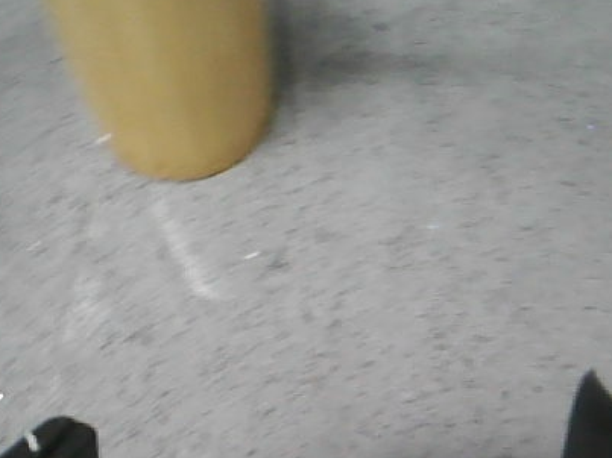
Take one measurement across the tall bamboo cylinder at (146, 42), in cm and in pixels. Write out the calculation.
True size: about 7.6 cm
Edge pixels: (62, 49), (265, 34)
Apparent size = sqrt((265 - 62)^2 + (49 - 34)^2) = 204 px
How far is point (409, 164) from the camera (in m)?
0.330
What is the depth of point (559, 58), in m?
0.353
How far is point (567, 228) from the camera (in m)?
0.313
